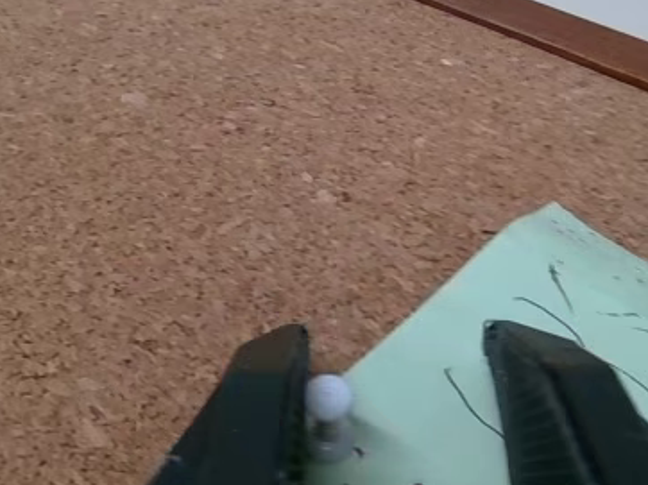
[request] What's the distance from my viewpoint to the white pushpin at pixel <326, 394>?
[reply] about 89 millimetres
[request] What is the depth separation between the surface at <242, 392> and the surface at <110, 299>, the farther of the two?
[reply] about 38 millimetres
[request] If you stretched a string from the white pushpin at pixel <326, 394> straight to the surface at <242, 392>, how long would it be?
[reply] about 15 millimetres
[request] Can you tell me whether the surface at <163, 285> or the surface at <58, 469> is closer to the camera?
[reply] the surface at <58, 469>
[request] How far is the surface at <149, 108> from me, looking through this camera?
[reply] about 155 millimetres
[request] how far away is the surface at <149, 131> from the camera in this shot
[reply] about 149 millimetres
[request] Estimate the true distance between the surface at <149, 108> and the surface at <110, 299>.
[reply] about 55 millimetres
